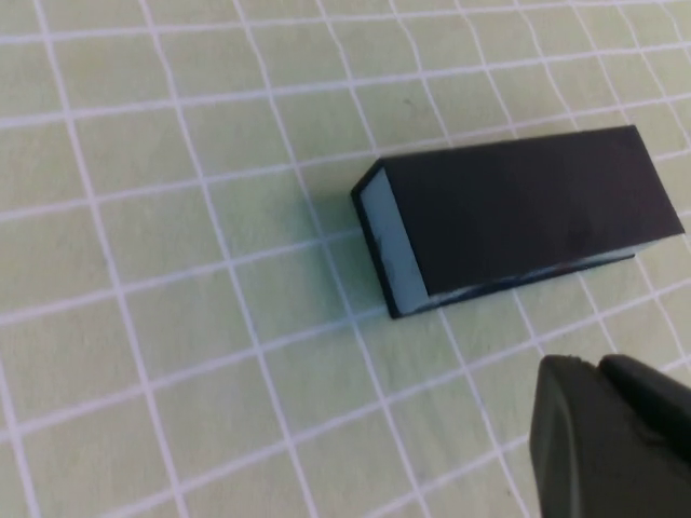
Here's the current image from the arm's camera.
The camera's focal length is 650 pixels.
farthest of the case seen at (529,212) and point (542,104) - point (542,104)
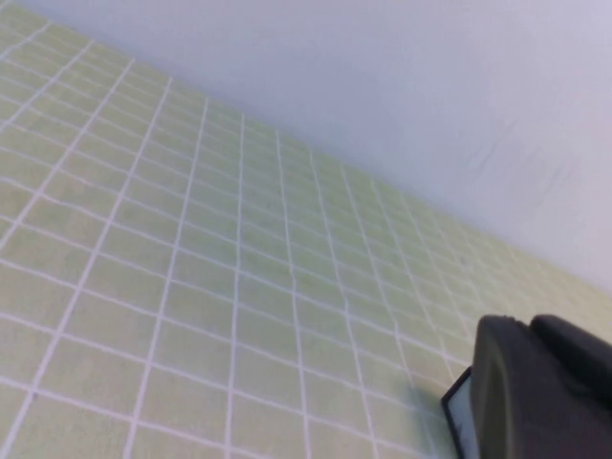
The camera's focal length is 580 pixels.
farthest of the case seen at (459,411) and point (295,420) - the case seen at (459,411)
